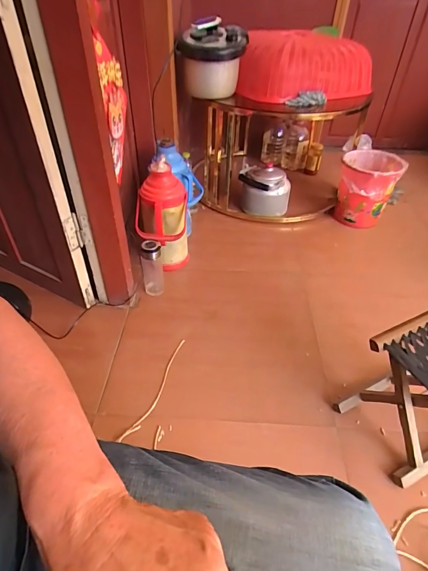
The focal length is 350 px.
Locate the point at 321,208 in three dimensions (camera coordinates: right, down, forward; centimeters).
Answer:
(48.2, -34.5, 160.1)

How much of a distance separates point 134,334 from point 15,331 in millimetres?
766

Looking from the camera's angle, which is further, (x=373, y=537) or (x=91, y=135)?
(x=91, y=135)

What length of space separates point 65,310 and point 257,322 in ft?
2.014

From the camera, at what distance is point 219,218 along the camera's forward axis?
1544 millimetres

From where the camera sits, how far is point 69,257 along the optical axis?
3.359 feet

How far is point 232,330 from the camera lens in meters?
1.091

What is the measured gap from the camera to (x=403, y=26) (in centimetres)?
205.7

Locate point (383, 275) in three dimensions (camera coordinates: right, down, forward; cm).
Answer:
(61.2, -3.7, 129.0)

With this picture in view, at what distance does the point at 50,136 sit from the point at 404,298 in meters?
1.148

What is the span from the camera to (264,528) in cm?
30.7

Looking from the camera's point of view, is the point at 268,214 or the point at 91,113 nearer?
the point at 91,113

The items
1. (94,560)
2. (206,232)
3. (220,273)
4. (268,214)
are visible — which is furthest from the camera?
(268,214)

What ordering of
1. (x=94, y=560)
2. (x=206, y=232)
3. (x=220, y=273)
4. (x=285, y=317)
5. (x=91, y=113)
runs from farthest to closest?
1. (x=206, y=232)
2. (x=220, y=273)
3. (x=285, y=317)
4. (x=91, y=113)
5. (x=94, y=560)

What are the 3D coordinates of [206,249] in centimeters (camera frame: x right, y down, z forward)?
(-3.0, -13.9, 136.5)

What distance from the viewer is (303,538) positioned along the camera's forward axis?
0.990 ft

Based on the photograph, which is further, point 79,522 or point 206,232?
point 206,232

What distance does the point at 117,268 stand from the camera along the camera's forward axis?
1072 mm

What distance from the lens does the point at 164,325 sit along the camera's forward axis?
111.1cm

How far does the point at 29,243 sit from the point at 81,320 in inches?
11.16

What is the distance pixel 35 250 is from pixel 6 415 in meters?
0.928

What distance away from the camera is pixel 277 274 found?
1.269 meters

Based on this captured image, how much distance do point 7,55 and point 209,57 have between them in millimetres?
671
